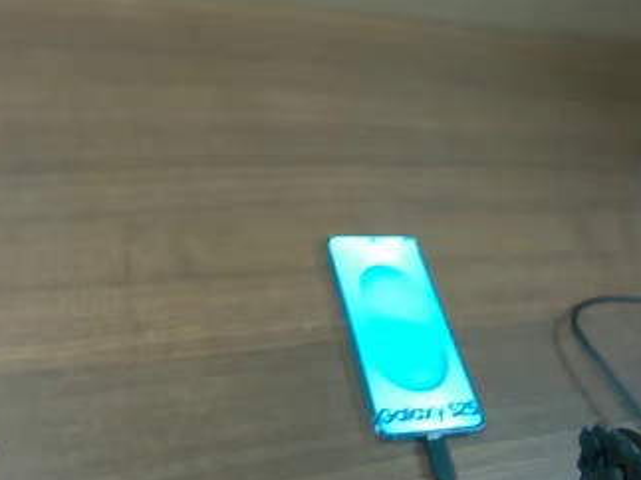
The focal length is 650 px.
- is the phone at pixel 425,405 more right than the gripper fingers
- Yes.
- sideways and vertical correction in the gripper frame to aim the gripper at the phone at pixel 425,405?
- Right 3.0 inches, down 7.4 inches.
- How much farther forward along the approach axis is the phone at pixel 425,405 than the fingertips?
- 8.8 inches.
